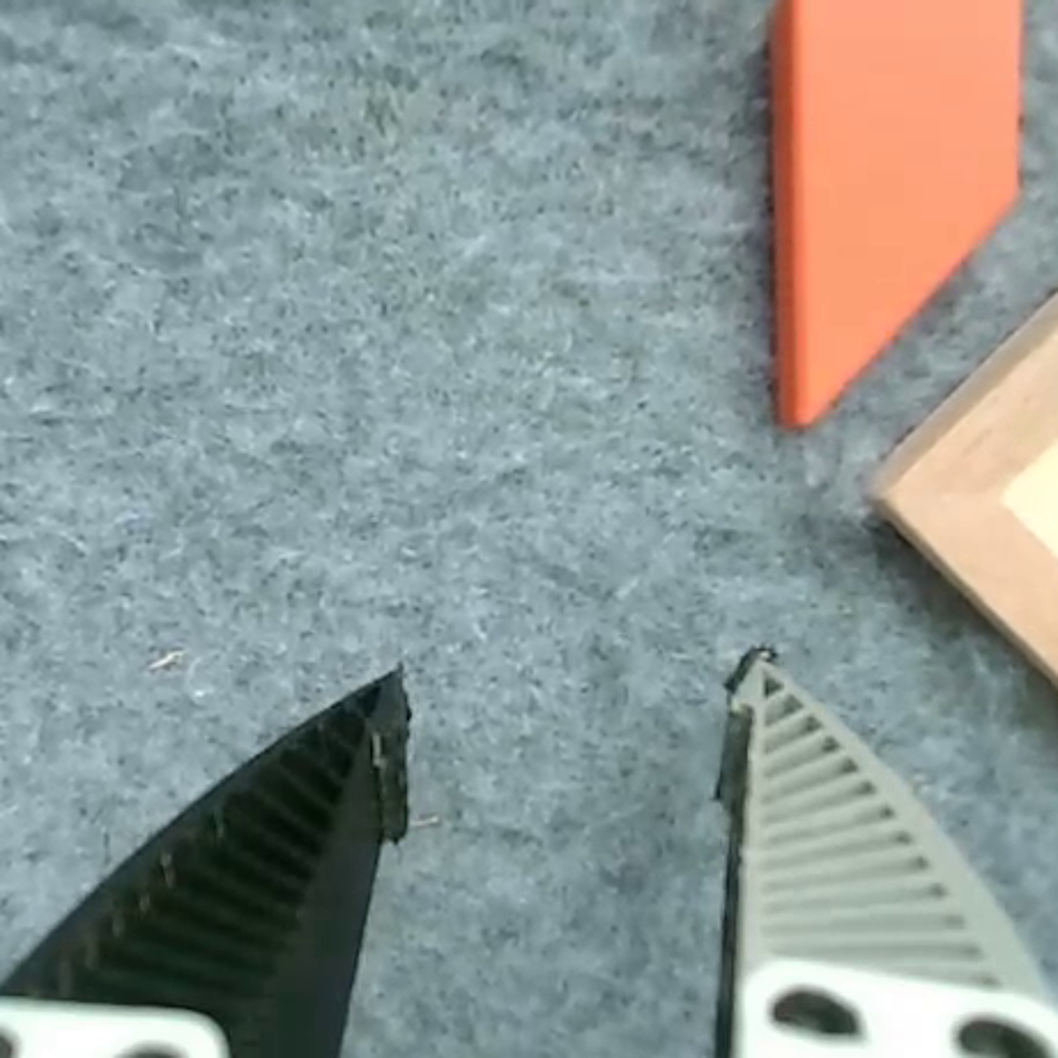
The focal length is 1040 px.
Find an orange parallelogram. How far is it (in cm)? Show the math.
Pixel: (888, 162)
Endpoints: (773, 213), (1006, 213)
Span in the image = 1006 - 773 = 233 px
True span ≈ 2.5 cm
Depth = focal length × true span / span in the image = 1040 × 2.5 / 233 = 11.2 cm
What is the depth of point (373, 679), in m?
0.14
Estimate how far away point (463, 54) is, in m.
0.12
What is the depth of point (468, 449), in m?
0.13
